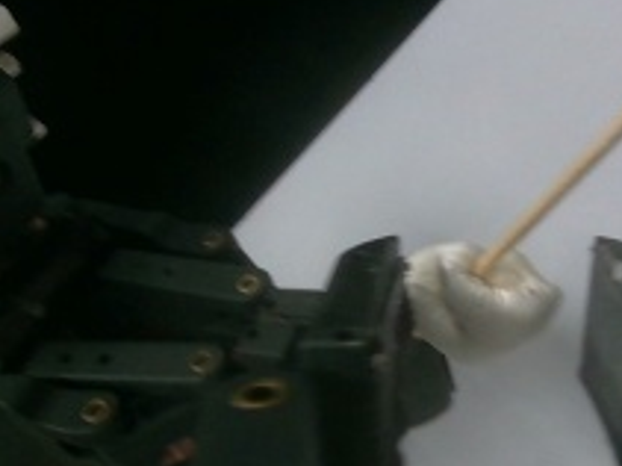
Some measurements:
Ranking the marshmallow at (481, 293) and the spot at (272, 213) by distance from the camera, which comes out farther? Reply in plain English.
=> Seen from the camera, of the marshmallow at (481, 293) and the spot at (272, 213) the further one is the spot at (272, 213).
Tell me the distance from the viewpoint to the spot at (479, 160). [cm] Reply in plain English.
=> From the viewpoint of this photo, the spot at (479, 160) is 30.3 centimeters away.
Taking depth into account, what's the distance between the spot at (399, 322) and the marshmallow at (481, 293), in cm? Reply in plain English.
=> The distance separating the spot at (399, 322) and the marshmallow at (481, 293) is roughly 3.6 centimeters.
In this picture, how far from the camera is the spot at (399, 322), in cm? Reply in plain English.
=> The camera is separated from the spot at (399, 322) by 9.0 centimeters.
Looking at this photo, what's the depth of the spot at (134, 134), in cm? Reply in plain English.
=> From the lens, the spot at (134, 134) is about 70.7 centimeters away.
The spot at (151, 396) is how far from the camera, in cm? Reply in plain English.
=> The z-distance from the camera to the spot at (151, 396) is 13.9 centimeters.
Which is at less depth: the spot at (352, 349) or the spot at (614, 202)? Reply in plain English.
=> Of the spot at (352, 349) and the spot at (614, 202), nearest the camera position is the spot at (352, 349).
